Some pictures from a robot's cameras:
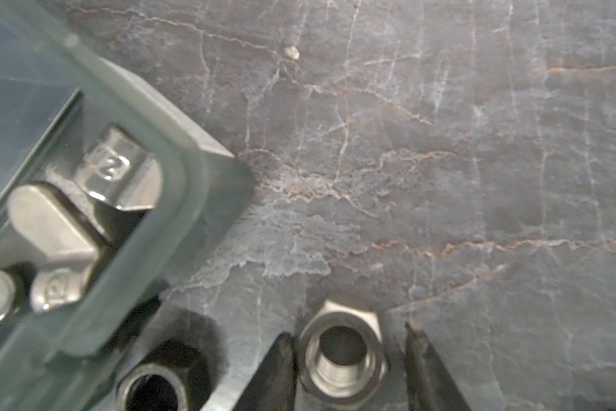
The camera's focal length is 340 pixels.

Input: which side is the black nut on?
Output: left
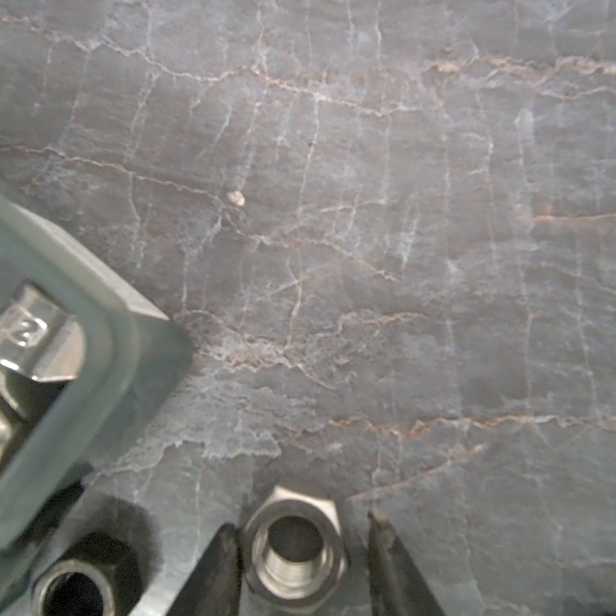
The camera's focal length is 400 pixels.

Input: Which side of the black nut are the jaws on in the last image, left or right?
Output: right
